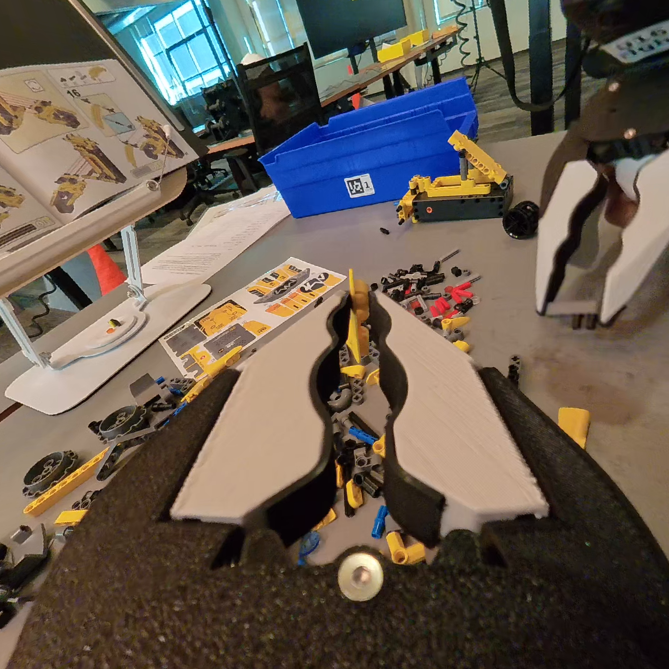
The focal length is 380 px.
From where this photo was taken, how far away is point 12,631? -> 22.8 cm
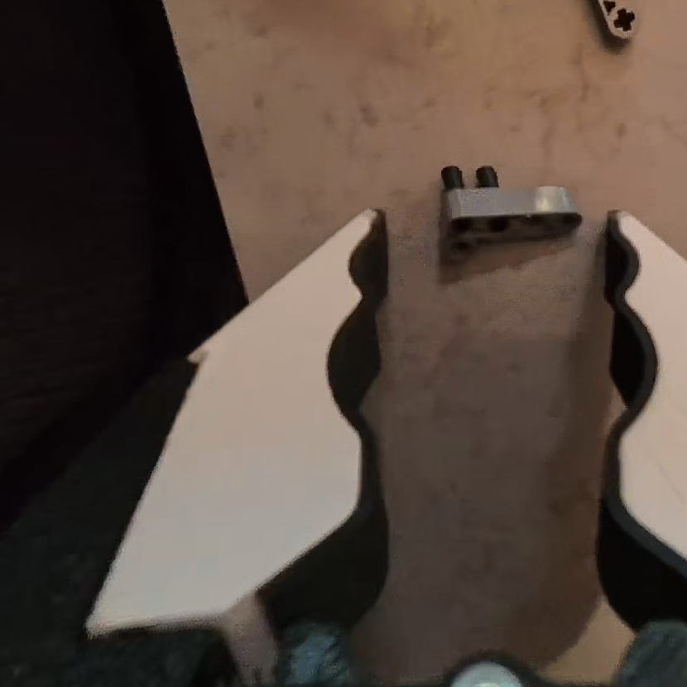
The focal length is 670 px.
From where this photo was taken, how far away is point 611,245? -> 12.9 cm
